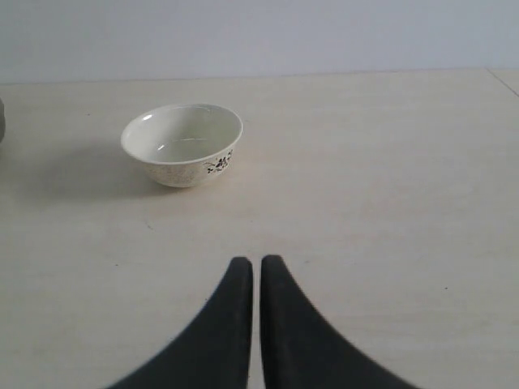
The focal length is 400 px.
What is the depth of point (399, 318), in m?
0.296
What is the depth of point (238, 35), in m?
0.631
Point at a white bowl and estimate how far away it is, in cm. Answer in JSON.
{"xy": [182, 143], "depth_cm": 47.3}
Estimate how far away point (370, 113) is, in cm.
55.7
